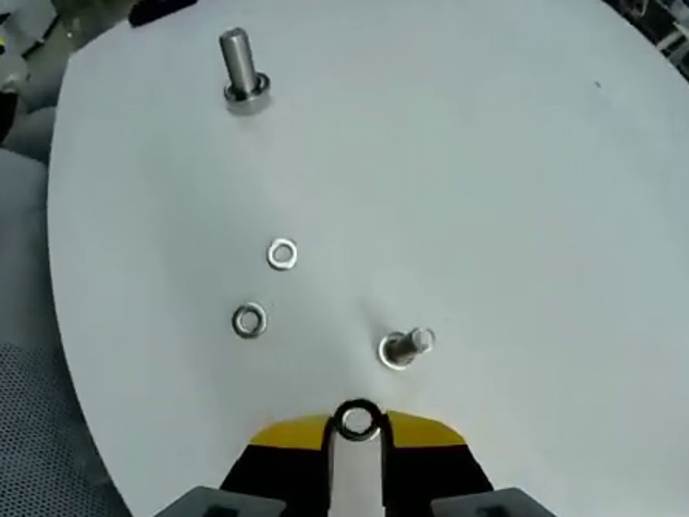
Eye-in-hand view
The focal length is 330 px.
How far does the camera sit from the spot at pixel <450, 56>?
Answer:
Approximately 256 millimetres
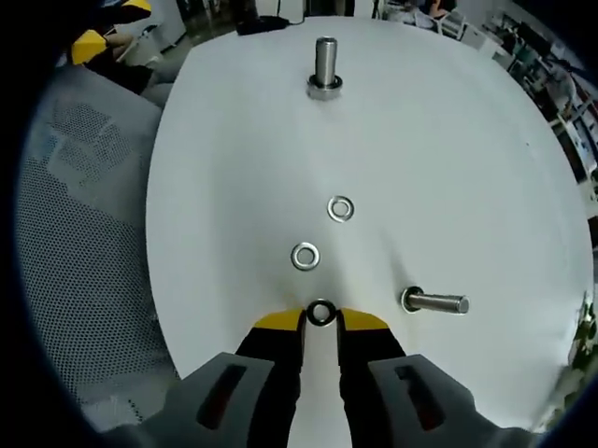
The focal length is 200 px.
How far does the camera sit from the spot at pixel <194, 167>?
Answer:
Approximately 154 millimetres
